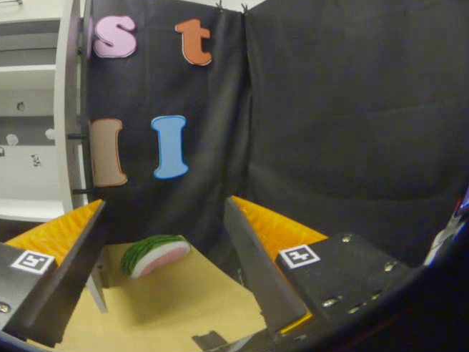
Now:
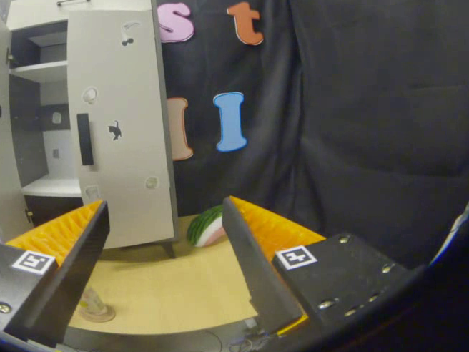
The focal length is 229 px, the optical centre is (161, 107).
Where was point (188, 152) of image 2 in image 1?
[121, 178]
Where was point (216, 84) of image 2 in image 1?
[156, 105]
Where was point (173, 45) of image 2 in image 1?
[111, 61]
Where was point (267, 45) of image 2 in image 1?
[215, 66]
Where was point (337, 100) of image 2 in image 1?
[290, 125]
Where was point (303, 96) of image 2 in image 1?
[252, 121]
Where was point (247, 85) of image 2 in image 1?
[190, 108]
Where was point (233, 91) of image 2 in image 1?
[174, 114]
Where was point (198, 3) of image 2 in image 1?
[145, 17]
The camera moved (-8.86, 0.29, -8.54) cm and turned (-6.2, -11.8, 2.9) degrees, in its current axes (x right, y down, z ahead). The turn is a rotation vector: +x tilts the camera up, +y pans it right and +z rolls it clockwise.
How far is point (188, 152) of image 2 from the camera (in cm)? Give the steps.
Same point in image 1: (121, 178)
Lens distortion: too large to triangulate
Estimated depth: about 105.2 cm
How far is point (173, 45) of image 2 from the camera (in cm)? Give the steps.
Same point in image 1: (111, 61)
Lens distortion: too large to triangulate
Estimated depth: about 104.0 cm
